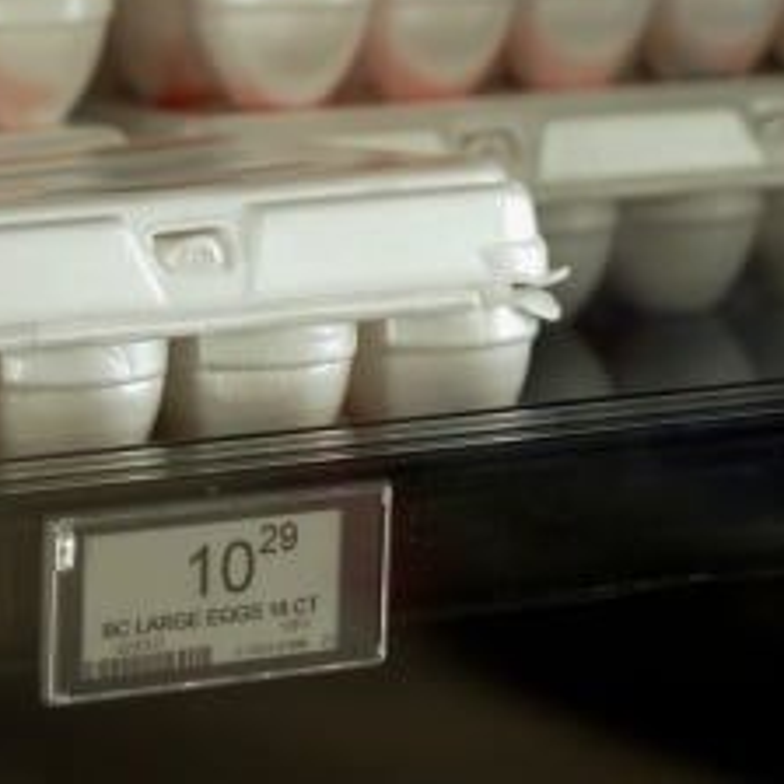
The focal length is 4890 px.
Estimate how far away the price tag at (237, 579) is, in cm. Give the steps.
Edge pixels: (39, 619), (391, 577)
Real span ≈ 7.5 cm
Apparent span = sqrt((391 - 39)^2 + (619 - 577)^2) = 354 px
Distance = focal length * real span / apparent span = 4890 * 7.5 / 354 = 103.6 cm
